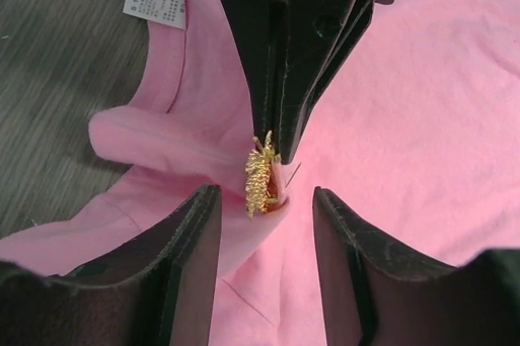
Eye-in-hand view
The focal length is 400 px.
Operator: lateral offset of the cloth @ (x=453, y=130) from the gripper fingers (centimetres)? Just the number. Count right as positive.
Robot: 15.2
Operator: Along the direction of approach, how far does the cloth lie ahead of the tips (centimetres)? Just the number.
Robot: 13.9
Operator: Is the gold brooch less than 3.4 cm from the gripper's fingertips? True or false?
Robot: True.
